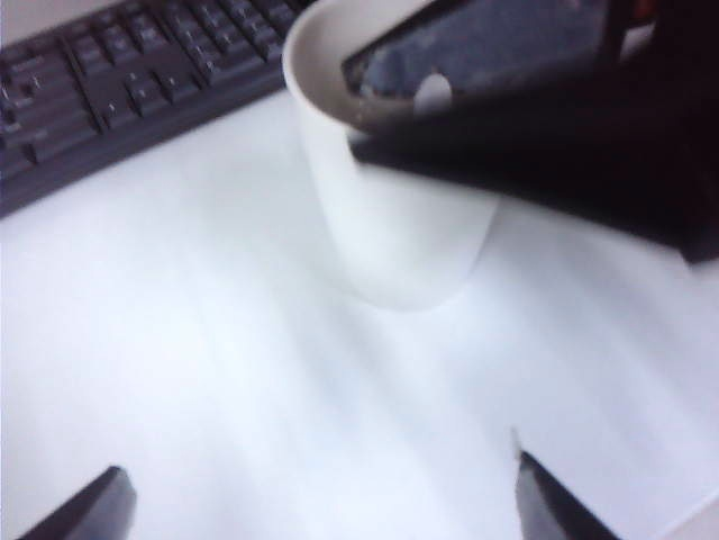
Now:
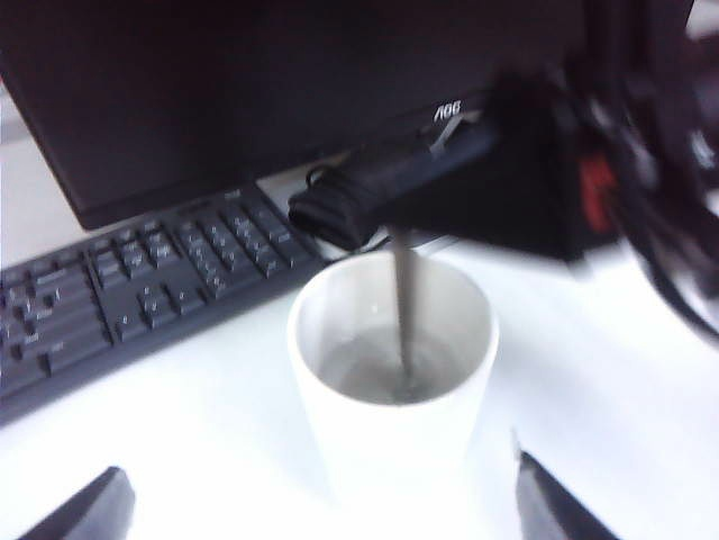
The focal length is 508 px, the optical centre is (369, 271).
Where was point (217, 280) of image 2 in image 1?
[211, 65]
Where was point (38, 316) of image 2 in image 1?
[18, 105]
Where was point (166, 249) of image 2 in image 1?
[152, 32]
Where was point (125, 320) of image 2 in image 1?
[112, 106]
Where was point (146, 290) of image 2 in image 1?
[133, 76]
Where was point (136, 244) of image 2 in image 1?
[118, 28]
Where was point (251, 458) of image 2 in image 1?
[259, 250]
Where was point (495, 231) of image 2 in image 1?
moved
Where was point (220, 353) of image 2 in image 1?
[221, 149]
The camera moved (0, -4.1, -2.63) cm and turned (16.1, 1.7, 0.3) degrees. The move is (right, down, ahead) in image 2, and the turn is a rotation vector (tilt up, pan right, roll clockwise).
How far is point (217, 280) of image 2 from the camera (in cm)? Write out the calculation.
In image 1: (211, 65)
Lens distortion: small
Corrected for the turn = (211, 65) rotated by (-16.1, -1.7, -0.3) degrees = (205, 218)
Parallax in y = 218 - 280 = -62 px
Pixels from centre = 218 - 271 = -53 px
Depth = (focal length * move down - pixels from centre * move ahead) / parallax = (508 * (-4.1) - (-53) * (-2.63)) / (-62) = (-2082.8 - 139.39) / (-62) = -2222.19 / (-62) = 35.8 cm
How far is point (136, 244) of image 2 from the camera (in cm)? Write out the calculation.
In image 1: (118, 28)
Lens distortion: small
Corrected for the turn = (118, 28) rotated by (-16.1, -1.7, -0.3) degrees = (121, 185)
Parallax in y = 185 - 244 = -59 px
Pixels from centre = 185 - 271 = -86 px
Depth = (focal length * move down - pixels from centre * move ahead) / parallax = (508 * (-4.1) - (-86) * (-2.63)) / (-59) = (-2082.8 - 226.18) / (-59) = -2308.98 / (-59) = 39.1 cm
